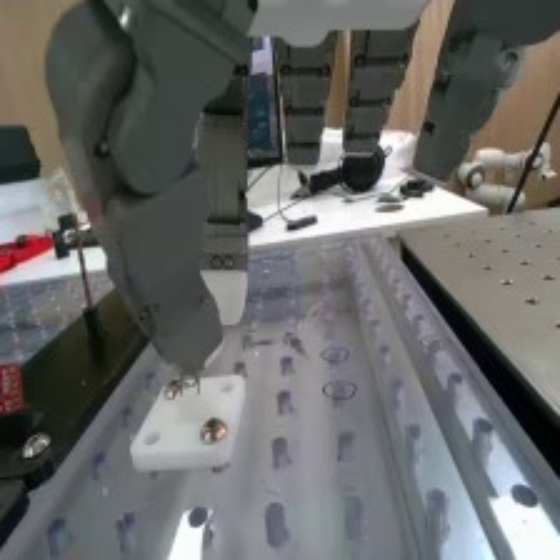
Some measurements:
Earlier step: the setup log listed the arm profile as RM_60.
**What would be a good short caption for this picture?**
Robot hand working with small screws

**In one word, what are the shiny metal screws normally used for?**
Fastening

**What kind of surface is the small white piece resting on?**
A clear plastic sheet with holes

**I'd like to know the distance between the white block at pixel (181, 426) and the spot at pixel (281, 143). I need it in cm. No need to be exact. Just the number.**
85

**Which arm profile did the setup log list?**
RM_60

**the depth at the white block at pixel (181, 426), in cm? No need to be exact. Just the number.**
14

